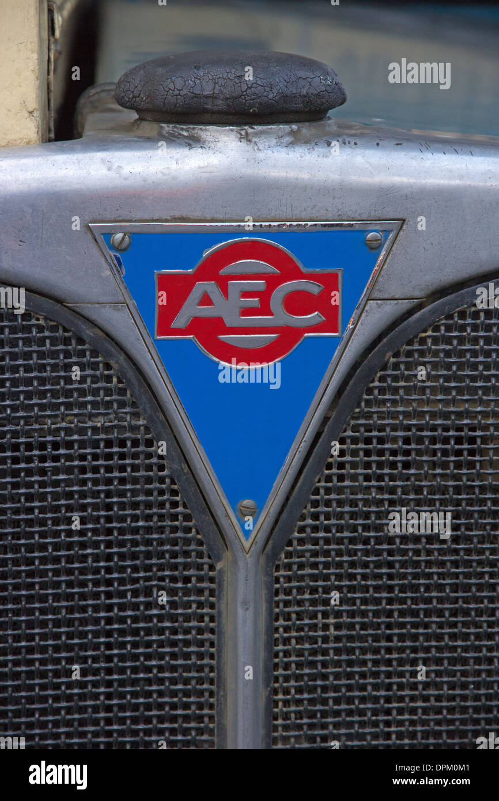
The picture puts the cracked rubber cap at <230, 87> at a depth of 711 mm.
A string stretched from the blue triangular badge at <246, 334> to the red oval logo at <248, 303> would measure 17 mm.
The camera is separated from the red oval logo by 707 mm.
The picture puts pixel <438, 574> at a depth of 756 mm.
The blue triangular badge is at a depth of 712 mm.
